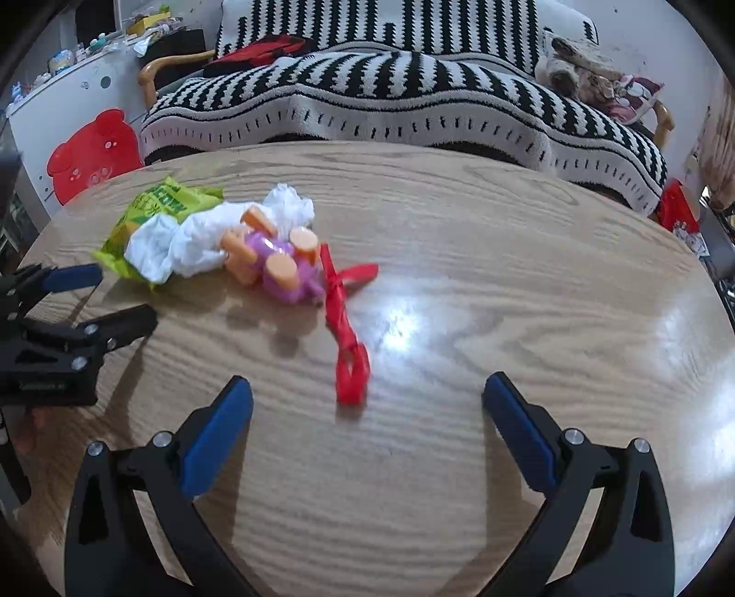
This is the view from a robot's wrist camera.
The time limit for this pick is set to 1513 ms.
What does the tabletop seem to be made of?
Wood, or a wood-look finish
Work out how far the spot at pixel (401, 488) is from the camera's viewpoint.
Approximately 9.2 centimeters
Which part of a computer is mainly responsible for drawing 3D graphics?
The GPU (graphics processor)
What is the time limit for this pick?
1513 ms
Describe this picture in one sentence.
A robot gripper with blue-padded fingers reaches over a table holding a red ribbon, a small purple and tan toy, crumpled white tissue and a green wrapper, with a sofa under a black and white cover behind.
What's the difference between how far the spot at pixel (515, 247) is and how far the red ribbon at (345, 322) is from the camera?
Approximately 3.8 centimeters
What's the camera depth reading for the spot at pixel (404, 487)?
Approximately 9.2 centimeters
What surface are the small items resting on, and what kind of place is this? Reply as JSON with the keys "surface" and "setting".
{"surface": "table", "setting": "indoor room"}
